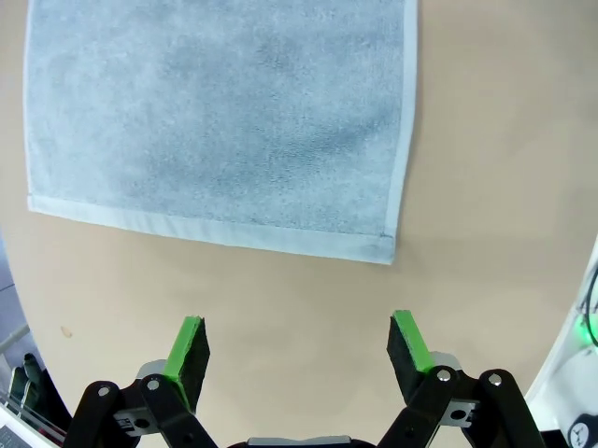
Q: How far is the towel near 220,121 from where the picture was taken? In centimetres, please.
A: 21 centimetres or so.
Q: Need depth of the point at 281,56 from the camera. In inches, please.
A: Maybe 7 inches.
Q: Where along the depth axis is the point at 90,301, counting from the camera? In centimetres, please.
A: Maybe 30 centimetres.
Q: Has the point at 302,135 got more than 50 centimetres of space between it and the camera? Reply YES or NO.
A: NO.
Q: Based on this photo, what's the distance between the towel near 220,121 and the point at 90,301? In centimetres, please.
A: Approximately 23 centimetres.
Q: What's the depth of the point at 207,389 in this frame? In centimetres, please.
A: The point at 207,389 sits about 30 centimetres away.
